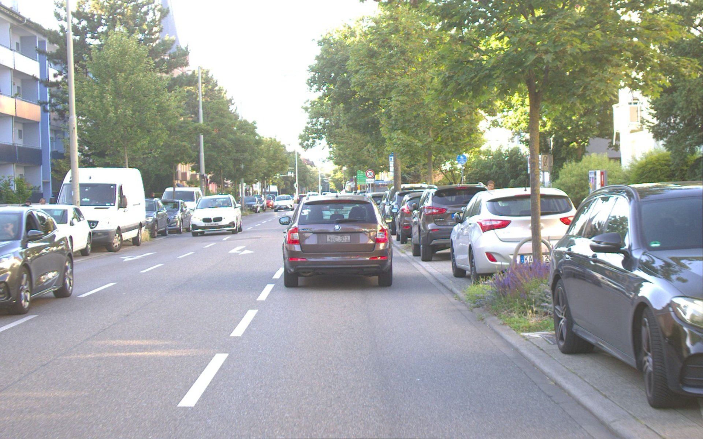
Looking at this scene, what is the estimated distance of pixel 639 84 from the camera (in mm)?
17663

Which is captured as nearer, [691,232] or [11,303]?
[691,232]

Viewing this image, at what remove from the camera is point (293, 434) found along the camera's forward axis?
793cm

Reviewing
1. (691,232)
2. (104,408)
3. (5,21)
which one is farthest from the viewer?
(5,21)

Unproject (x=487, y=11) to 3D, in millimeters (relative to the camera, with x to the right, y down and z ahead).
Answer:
(1744, -2547, 15802)

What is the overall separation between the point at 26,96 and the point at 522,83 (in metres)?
62.2

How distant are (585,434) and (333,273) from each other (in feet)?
36.2

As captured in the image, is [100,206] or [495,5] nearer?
[495,5]

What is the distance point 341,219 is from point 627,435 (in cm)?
1125

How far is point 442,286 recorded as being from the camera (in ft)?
63.5

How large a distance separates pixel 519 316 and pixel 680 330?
6.62 m

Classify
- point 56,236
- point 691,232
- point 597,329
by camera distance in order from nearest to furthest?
point 597,329, point 691,232, point 56,236

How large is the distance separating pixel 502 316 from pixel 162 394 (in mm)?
6310

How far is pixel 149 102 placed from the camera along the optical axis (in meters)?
45.3

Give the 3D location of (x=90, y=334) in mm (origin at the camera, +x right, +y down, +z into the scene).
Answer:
(-2805, 1285, 13630)

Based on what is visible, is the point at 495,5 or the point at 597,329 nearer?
the point at 597,329

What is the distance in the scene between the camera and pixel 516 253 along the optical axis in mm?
18103

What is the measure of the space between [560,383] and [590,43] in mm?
6638

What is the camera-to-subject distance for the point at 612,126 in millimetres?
62602

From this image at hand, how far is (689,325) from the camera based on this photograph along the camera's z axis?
7791mm

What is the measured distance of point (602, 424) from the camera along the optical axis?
8.14 meters

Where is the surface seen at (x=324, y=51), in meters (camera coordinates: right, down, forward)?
(-0.95, -6.44, 49.65)

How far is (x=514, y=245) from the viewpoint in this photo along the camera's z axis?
1811 centimetres
